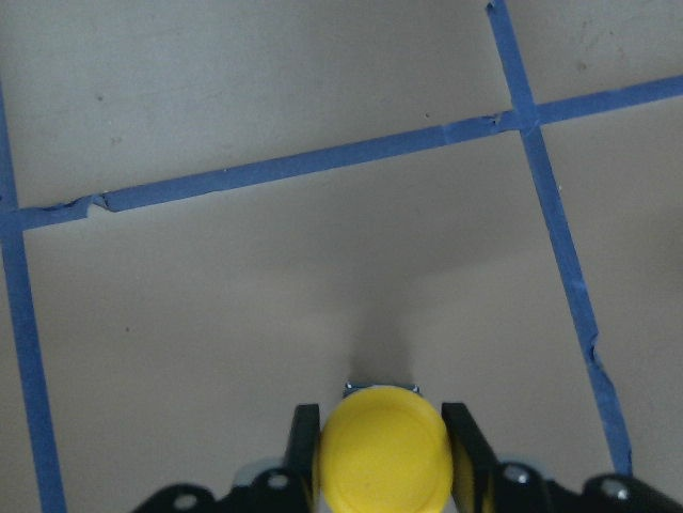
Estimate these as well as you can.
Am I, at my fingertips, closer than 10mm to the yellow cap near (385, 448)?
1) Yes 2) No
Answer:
2) No
